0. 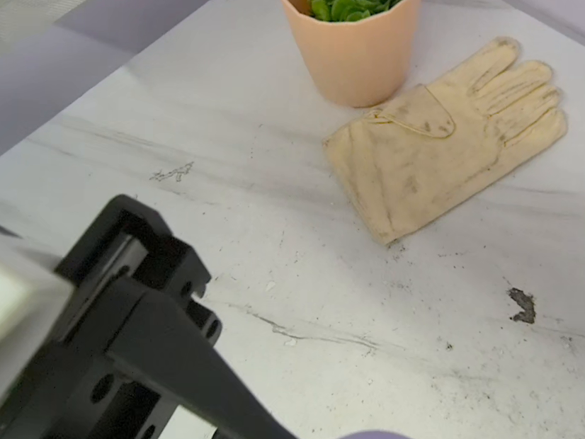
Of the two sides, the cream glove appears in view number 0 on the right.
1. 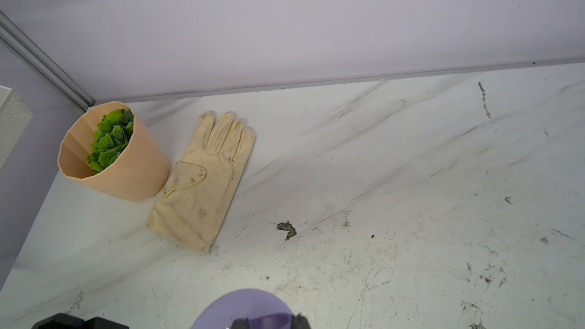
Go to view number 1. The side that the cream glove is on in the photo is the left.
